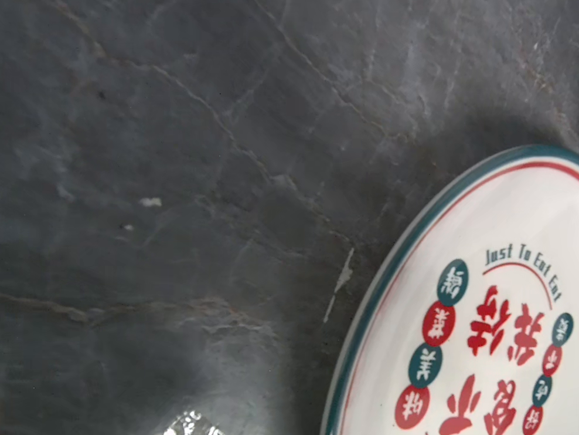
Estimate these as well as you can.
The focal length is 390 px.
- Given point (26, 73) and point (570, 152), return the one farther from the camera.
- point (570, 152)
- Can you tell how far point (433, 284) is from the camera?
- 5.6 inches
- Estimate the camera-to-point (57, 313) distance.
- 4.2 inches
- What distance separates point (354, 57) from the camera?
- 5.1 inches
